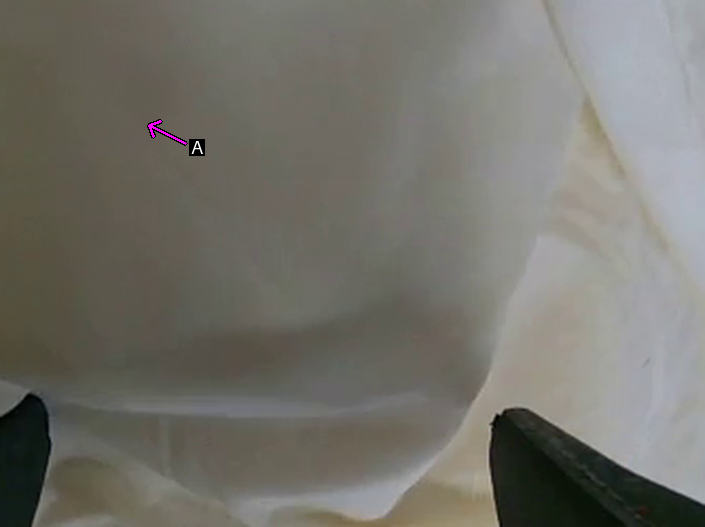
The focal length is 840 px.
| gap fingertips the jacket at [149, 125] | 5.5 centimetres. |
